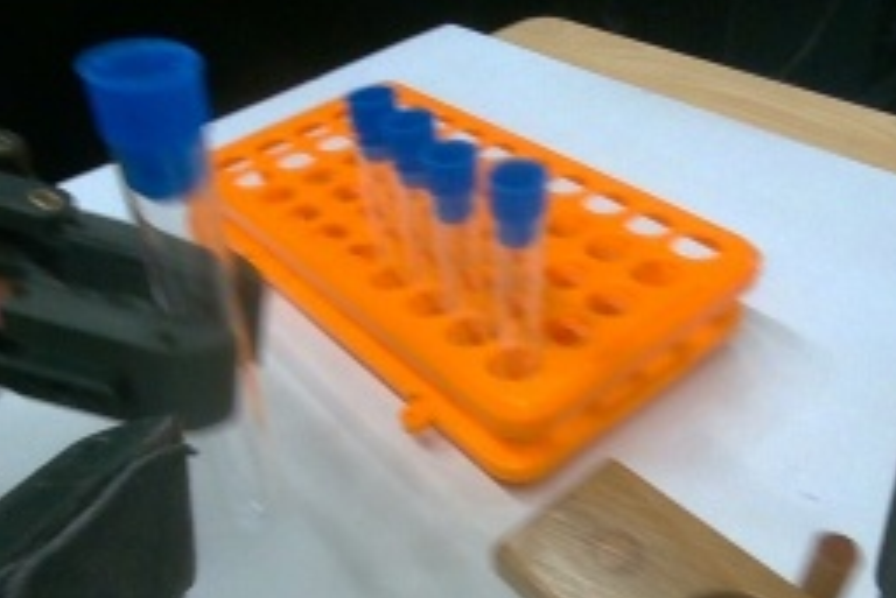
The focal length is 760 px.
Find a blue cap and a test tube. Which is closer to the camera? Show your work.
Blue cap: pixel (141, 75), depth ≈ 11.0 cm
Test tube: pixel (516, 176), depth ≈ 19.5 cm
Comparison: 11.0 < 19.5
Closer: blue cap
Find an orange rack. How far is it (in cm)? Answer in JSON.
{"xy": [652, 271], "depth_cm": 27.6}
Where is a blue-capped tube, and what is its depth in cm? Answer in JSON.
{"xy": [449, 159], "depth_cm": 21.0}
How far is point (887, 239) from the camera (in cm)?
34.5
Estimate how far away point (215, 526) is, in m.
0.273
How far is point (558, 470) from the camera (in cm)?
27.3
